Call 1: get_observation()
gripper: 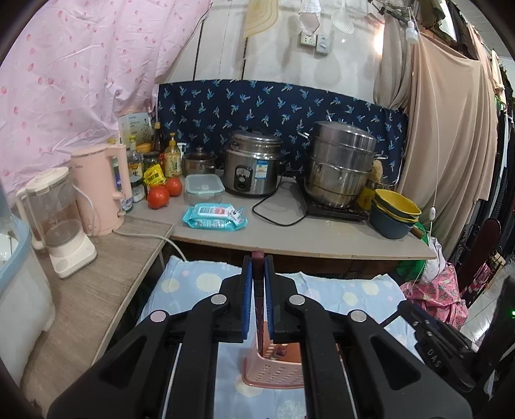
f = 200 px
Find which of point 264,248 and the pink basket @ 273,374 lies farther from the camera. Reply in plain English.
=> Point 264,248, I'd say.
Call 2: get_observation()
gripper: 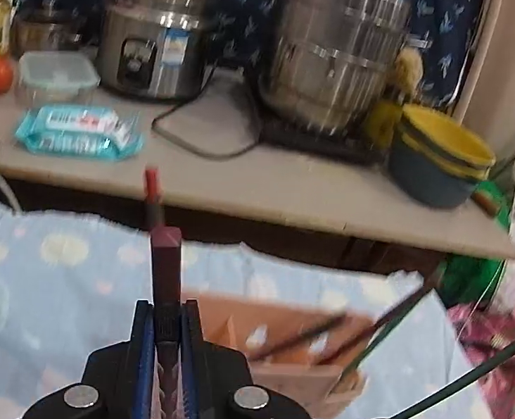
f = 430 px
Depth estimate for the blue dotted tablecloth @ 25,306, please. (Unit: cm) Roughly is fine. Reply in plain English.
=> Around 40 cm.
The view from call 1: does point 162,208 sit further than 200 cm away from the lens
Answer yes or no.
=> no
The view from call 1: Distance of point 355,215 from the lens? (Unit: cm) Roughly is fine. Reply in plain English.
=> About 75 cm.
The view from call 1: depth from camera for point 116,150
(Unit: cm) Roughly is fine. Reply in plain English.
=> Depth: 40 cm.
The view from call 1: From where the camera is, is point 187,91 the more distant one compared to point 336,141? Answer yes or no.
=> yes
